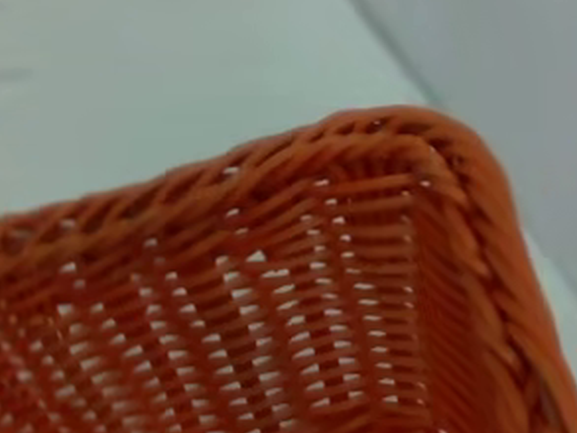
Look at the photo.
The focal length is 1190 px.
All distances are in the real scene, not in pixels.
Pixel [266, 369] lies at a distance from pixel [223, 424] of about 2.6 cm.
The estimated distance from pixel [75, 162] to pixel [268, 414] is 18.8 cm.
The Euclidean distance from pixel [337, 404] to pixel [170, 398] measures 5.4 cm.
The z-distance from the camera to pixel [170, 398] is 37.5 cm.
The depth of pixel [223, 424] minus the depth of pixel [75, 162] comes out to -14.3 cm.
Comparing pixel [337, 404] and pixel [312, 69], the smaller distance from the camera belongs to pixel [337, 404].
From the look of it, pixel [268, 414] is 38.4 cm from the camera.
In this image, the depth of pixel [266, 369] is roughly 37.5 cm.
